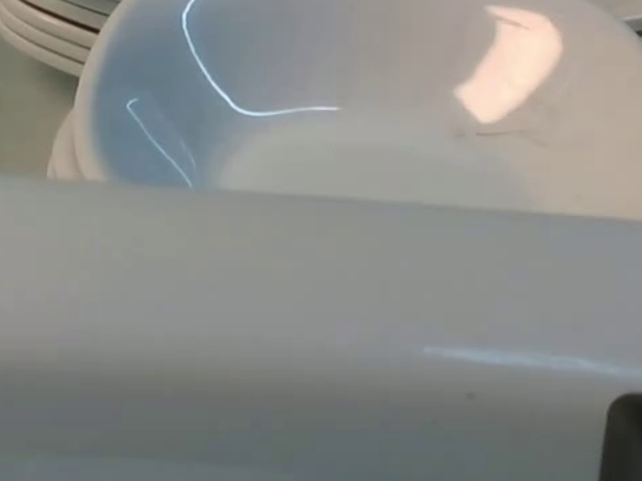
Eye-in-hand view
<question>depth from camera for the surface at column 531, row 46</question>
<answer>The camera is 28.1 cm from the surface at column 531, row 46.</answer>
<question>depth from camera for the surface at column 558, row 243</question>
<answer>The camera is 14.1 cm from the surface at column 558, row 243.</answer>
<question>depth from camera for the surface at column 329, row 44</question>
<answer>The camera is 28.7 cm from the surface at column 329, row 44.</answer>
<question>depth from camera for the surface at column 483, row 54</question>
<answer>The camera is 28.4 cm from the surface at column 483, row 54.</answer>
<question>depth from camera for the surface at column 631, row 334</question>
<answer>The camera is 13.0 cm from the surface at column 631, row 334.</answer>
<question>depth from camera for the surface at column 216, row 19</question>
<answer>The camera is 27.9 cm from the surface at column 216, row 19.</answer>
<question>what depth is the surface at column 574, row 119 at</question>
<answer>That's 27.0 cm.</answer>
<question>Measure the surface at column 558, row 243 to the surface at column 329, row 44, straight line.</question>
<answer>approx 15.5 cm</answer>
